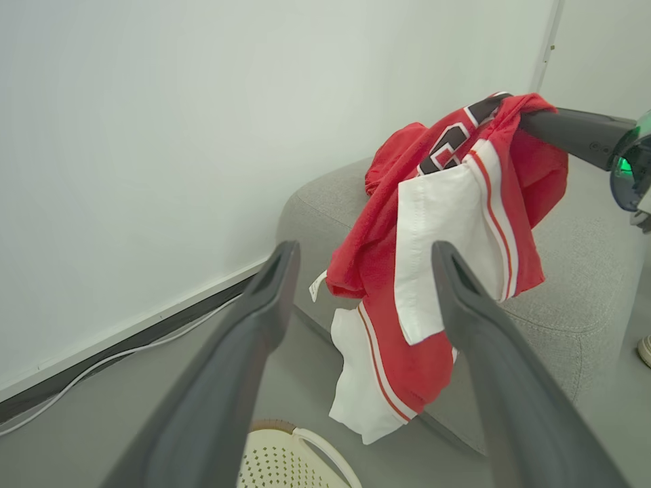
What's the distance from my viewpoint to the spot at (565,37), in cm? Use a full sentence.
The distance from the camera to the spot at (565,37) is 120.4 centimetres.

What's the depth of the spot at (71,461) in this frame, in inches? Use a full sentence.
The estimated depth of the spot at (71,461) from the camera is 19.6 inches.

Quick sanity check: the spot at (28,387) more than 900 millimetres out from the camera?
No.

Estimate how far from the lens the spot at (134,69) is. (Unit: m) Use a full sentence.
From where the picture was taken, the spot at (134,69) is about 0.472 metres away.

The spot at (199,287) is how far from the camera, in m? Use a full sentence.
Looking through the camera, the spot at (199,287) is about 0.720 metres away.

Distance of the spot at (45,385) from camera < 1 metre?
Yes.

